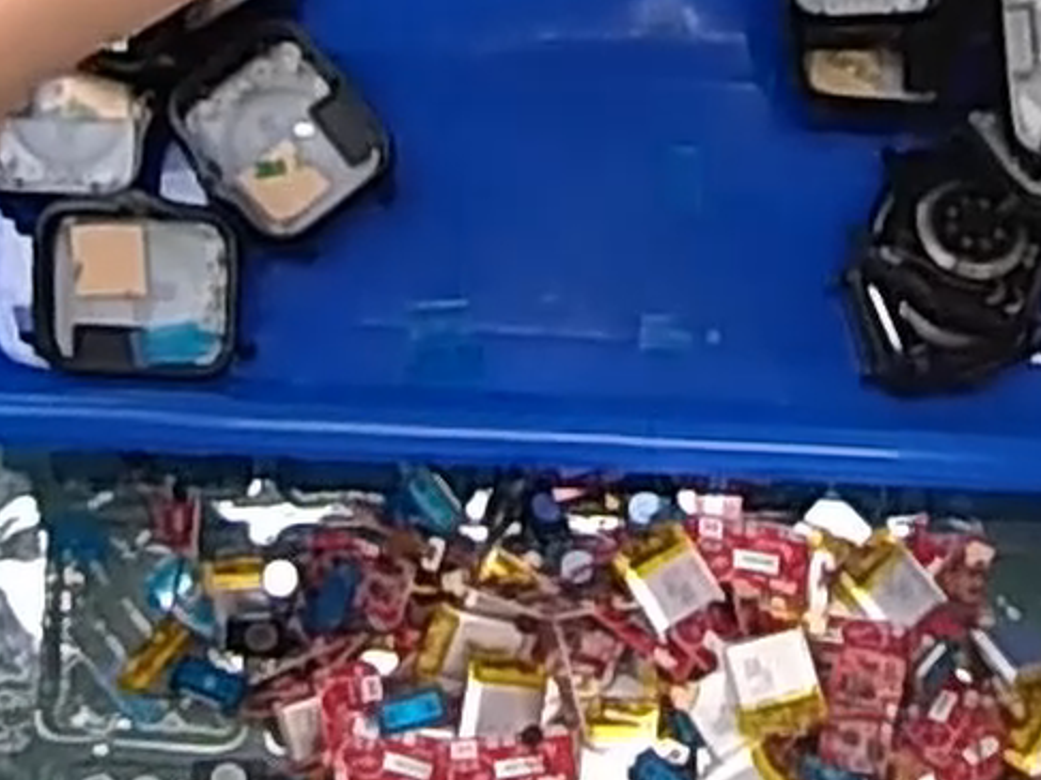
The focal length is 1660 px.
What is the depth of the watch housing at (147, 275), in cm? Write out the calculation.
Edge pixels: (32, 286), (239, 286)
True span: about 4.4 cm
Span in the image = 239 - 32 = 207 px
Depth = focal length * true span / span in the image = 1660 * 4.4 / 207 = 35.3 cm
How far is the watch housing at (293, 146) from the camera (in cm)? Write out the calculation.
Edge pixels: (222, 50), (343, 207)
True span: about 4.3 cm
Span in the image = sqrt((343 - 222)^2 + (207 - 50)^2) = 198 px
Depth = focal length * true span / span in the image = 1660 * 4.3 / 198 = 36.1 cm
